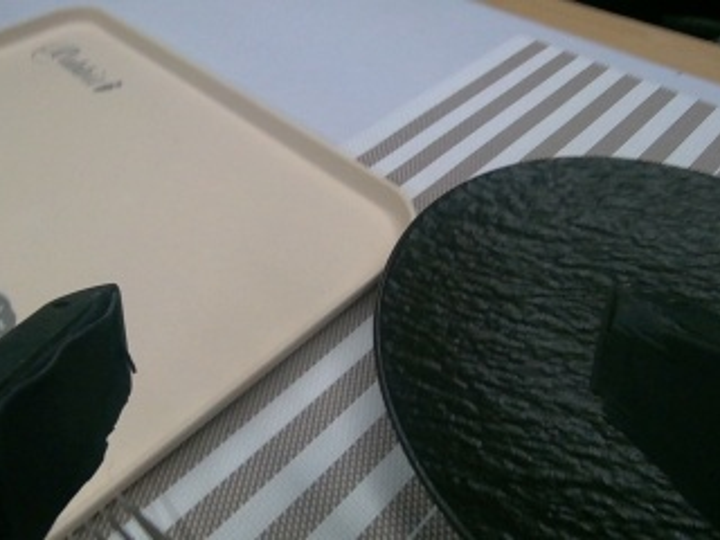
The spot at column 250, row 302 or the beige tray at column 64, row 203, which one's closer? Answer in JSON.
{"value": "spot at column 250, row 302"}
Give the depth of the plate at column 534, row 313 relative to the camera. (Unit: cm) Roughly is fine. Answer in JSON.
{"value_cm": 21}
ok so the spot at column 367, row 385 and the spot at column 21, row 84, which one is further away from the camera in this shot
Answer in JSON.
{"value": "spot at column 21, row 84"}
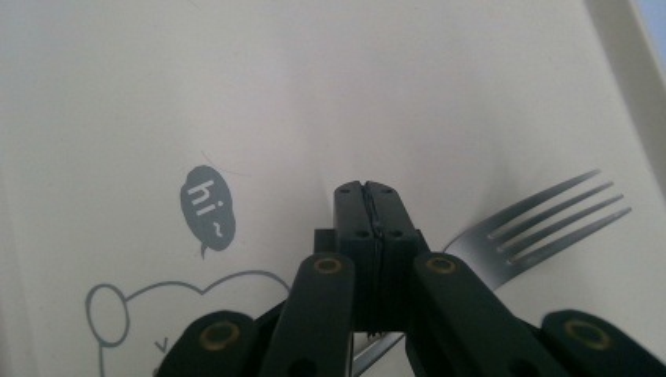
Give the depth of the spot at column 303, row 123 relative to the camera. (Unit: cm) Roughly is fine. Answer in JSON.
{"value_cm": 14}
